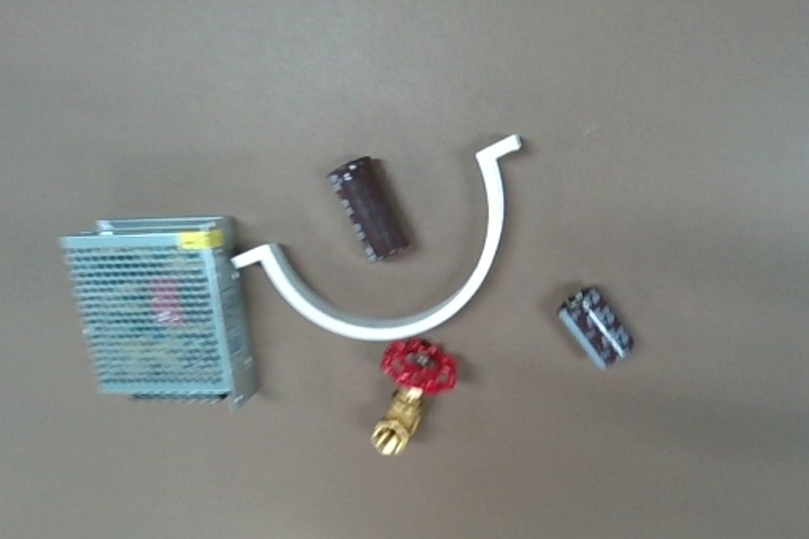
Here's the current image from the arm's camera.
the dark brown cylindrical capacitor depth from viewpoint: 39 centimeters
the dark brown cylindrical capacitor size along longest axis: 6 centimeters
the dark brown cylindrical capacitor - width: 3 centimeters
